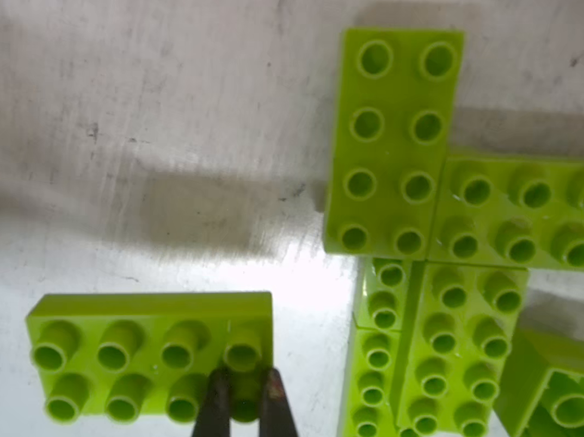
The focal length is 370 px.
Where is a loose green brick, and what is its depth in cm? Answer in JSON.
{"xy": [148, 359], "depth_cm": 10.4}
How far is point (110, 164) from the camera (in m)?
0.136
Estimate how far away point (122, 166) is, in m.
0.136
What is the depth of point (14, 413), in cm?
17.1
